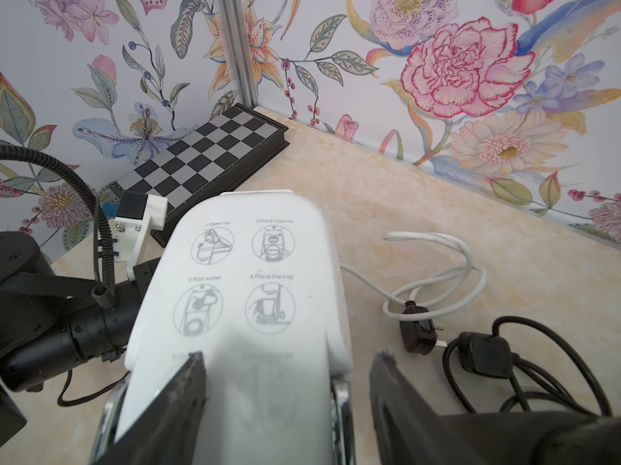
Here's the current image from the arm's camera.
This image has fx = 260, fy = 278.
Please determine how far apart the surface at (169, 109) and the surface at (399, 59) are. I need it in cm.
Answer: 43.8 centimetres.
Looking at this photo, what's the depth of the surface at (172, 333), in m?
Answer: 0.101 metres.
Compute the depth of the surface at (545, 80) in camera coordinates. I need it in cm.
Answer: 35.2 centimetres.
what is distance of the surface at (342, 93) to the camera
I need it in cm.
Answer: 51.1 centimetres.
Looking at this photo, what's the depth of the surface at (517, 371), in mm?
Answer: 319 millimetres.
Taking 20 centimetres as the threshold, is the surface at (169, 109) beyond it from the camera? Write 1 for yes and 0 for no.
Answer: 1
